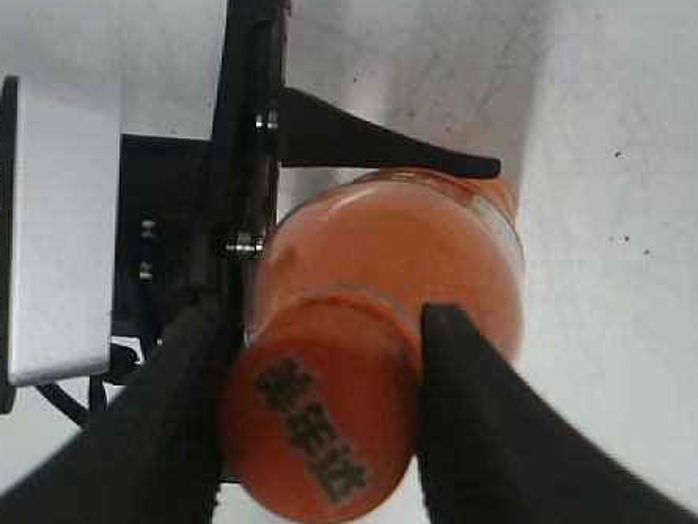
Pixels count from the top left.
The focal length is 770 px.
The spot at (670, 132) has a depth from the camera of 31.2 centimetres.
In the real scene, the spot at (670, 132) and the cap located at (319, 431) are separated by 25.6 centimetres, point to point.
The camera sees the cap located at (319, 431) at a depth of 10.7 centimetres.
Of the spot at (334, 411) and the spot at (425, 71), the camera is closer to the spot at (334, 411).
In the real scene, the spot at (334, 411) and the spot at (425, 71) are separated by 24.3 centimetres, point to point.
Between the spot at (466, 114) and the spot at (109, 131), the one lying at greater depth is the spot at (466, 114).
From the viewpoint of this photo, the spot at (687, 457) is 33.9 centimetres away.
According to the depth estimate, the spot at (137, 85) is 35.2 centimetres from the camera.
